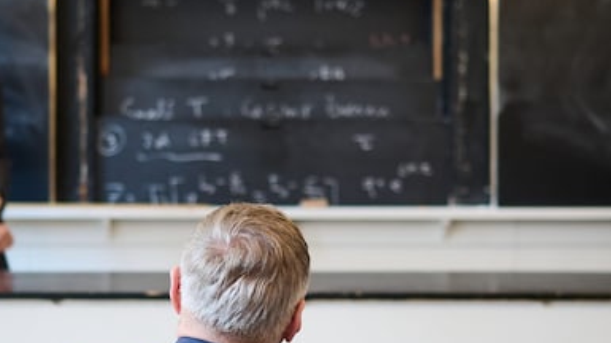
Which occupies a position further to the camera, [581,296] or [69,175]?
[69,175]

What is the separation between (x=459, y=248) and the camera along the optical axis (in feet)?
17.8

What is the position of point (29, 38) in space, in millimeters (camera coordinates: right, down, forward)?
(-1061, -511, 5269)

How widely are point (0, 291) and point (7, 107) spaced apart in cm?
197

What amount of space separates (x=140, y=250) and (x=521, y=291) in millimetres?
2104

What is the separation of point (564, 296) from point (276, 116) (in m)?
2.08

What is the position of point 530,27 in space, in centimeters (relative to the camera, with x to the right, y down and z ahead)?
(87, -55, 545)

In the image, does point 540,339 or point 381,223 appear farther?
point 381,223

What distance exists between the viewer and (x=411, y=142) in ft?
17.8

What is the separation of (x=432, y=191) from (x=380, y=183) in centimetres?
20

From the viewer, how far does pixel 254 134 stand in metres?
5.39

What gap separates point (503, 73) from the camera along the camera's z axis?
5.43m

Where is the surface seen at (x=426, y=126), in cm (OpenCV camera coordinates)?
(47, -17, 543)

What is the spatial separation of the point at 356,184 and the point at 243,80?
0.60 metres

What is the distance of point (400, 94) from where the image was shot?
5460mm

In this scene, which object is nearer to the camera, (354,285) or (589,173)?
(354,285)

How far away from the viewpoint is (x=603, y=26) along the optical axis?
18.0ft

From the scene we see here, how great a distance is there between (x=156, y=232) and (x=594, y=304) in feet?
7.11

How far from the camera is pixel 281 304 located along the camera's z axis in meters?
1.71

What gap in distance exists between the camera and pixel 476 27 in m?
5.45

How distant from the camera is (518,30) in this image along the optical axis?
5.44 metres
